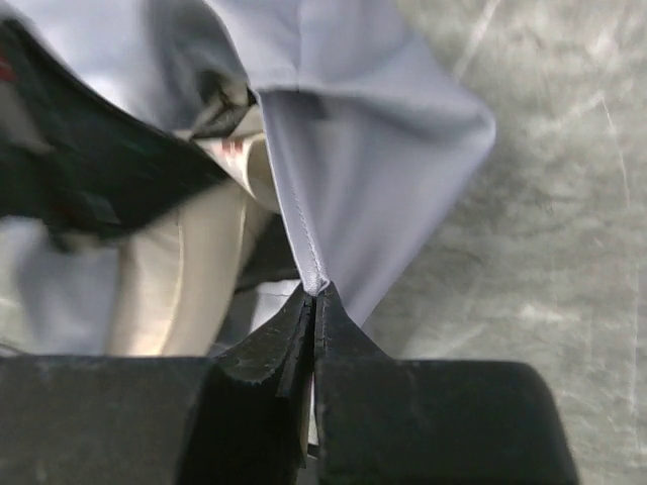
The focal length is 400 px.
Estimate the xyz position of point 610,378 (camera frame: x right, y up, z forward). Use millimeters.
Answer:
(167, -83, 236)

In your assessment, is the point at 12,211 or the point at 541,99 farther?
the point at 541,99

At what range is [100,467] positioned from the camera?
0.029 meters

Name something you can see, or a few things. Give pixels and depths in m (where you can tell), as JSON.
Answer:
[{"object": "pillow", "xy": [167, 293], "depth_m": 0.232}, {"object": "pillowcase hem", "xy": [334, 152]}]

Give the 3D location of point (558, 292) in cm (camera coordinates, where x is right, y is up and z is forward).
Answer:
(14.1, -3.2, 24.5)

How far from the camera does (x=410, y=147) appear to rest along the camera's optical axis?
218mm

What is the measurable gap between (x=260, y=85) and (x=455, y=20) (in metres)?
0.163

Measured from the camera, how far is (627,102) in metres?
0.228

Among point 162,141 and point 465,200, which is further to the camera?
point 465,200

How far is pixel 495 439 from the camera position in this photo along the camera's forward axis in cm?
3.0

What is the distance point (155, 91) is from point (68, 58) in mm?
84

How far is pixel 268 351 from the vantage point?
0.082 metres

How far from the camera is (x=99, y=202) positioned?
0.590 feet

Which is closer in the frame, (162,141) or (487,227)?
(162,141)

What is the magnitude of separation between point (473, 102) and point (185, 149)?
15.6cm

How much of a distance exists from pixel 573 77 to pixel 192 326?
27.3cm

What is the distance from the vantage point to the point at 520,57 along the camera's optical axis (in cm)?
24.8

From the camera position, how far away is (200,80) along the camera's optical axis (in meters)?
0.240
